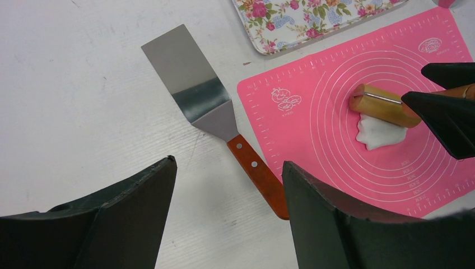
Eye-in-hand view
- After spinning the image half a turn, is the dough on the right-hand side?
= no
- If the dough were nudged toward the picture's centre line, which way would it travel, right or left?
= left
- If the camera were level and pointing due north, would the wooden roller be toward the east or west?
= east
